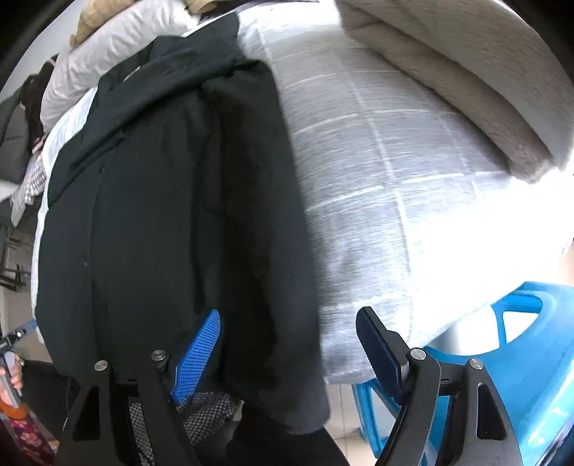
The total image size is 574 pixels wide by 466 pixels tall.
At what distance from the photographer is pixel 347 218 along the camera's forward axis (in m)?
0.14

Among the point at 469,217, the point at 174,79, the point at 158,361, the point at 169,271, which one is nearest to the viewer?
the point at 158,361

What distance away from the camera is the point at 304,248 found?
0.14m

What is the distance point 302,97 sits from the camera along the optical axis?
165 millimetres

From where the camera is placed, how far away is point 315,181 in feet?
0.48

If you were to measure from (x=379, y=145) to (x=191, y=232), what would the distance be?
0.16m

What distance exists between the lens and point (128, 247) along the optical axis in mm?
172

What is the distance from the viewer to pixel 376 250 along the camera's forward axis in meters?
0.13

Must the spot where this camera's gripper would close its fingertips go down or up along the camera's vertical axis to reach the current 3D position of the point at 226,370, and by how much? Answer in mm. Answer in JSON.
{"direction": "down", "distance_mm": 54}

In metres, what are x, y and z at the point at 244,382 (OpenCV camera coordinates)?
(-0.030, 0.094, 0.131)

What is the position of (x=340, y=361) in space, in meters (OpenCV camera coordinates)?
(0.035, 0.077, 0.133)

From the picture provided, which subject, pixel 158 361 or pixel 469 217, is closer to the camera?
pixel 158 361

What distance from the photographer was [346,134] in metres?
0.15

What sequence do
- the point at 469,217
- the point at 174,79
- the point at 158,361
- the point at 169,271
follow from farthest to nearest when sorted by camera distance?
the point at 174,79 → the point at 169,271 → the point at 469,217 → the point at 158,361

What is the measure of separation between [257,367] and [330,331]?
54mm

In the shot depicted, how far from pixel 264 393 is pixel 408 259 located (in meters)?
0.13

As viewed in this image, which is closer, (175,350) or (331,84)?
(175,350)

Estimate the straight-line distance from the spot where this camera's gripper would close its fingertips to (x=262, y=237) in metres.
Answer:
0.05

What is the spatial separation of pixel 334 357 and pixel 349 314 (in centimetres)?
3.4

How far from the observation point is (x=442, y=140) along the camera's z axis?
0.419 feet

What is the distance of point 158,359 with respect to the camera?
0.07 metres

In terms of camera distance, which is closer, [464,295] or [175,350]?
[175,350]

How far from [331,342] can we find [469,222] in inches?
4.98

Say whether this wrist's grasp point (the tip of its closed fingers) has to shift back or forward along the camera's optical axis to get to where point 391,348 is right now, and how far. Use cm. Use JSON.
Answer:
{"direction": "back", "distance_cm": 5.5}

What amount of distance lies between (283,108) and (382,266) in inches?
5.97

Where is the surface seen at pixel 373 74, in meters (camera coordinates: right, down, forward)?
(0.085, -0.172, 0.157)

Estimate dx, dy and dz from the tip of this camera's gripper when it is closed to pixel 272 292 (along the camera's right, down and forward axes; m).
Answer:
(-0.011, -0.009, 0.002)
